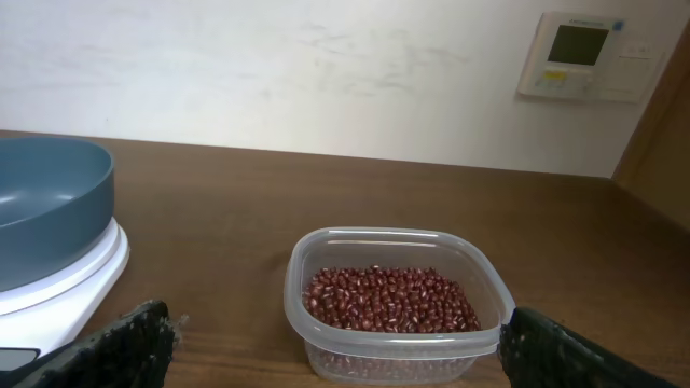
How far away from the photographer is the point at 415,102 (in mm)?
589

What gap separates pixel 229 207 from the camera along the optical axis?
1.463ft

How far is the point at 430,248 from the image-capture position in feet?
0.992

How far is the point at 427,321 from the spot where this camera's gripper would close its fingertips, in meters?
0.186

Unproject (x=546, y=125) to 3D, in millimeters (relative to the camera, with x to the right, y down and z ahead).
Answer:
(362, -121, 617)

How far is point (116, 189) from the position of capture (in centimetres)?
45.8

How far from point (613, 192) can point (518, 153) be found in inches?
7.01

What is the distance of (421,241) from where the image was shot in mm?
303

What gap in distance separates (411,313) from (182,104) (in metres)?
0.503

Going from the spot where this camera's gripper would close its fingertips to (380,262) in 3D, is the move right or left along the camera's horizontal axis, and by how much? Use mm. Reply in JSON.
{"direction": "right", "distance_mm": 34}

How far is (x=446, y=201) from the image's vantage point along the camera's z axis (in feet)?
1.725

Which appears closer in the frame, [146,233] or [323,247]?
[323,247]

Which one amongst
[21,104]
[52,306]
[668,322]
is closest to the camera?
[52,306]

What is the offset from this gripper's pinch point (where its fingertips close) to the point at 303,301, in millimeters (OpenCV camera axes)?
(-29, 47, 172)

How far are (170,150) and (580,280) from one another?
0.606 meters

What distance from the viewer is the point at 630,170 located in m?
0.636

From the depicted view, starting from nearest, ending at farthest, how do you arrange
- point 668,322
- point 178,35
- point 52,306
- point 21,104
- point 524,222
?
point 52,306 < point 668,322 < point 524,222 < point 178,35 < point 21,104

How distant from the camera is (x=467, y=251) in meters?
0.291

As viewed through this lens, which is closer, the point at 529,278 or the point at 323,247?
the point at 323,247

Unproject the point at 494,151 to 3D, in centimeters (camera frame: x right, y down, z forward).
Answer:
(27.9, -7.7, 63.8)

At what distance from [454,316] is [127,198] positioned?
406 millimetres

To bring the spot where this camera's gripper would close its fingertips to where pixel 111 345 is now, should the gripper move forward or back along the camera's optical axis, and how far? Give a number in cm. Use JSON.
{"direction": "back", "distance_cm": 2.4}

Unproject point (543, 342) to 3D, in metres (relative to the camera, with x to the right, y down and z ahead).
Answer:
(0.046, 0.033, 0.078)

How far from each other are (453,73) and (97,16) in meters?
0.547

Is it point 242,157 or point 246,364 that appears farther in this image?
point 242,157

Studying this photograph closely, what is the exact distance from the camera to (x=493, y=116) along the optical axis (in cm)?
60.6
